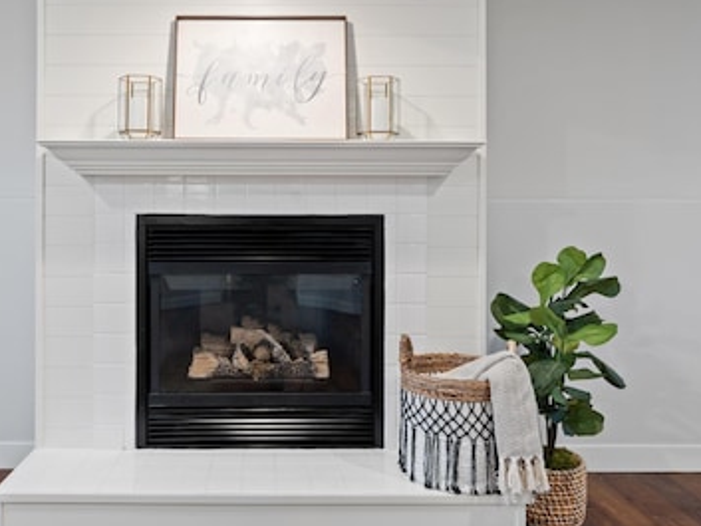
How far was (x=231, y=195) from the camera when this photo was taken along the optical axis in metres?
2.80

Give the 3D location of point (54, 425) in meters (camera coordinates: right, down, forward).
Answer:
(-1.11, 0.61, 2.68)

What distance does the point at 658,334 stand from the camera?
141 inches

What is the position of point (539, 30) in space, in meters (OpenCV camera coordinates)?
(0.86, -1.07, 3.49)

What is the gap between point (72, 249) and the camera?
2697 millimetres

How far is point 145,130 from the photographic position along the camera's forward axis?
8.46 feet

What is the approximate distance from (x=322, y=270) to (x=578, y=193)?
137cm

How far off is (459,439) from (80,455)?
1.34 m

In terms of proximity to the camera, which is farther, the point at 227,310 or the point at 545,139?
the point at 545,139

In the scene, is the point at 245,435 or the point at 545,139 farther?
the point at 545,139

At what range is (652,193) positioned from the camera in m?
3.56

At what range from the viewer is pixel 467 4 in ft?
9.23

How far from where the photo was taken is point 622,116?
3538 mm

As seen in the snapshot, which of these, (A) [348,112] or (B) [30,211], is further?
(B) [30,211]

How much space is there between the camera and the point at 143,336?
2.76 m

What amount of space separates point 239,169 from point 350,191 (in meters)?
0.46

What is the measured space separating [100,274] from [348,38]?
4.26 ft

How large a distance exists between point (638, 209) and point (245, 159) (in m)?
1.94

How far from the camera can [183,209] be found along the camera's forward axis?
278 centimetres

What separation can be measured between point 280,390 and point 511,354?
0.90 meters

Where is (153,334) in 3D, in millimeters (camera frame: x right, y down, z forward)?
(-759, 275, 2787)
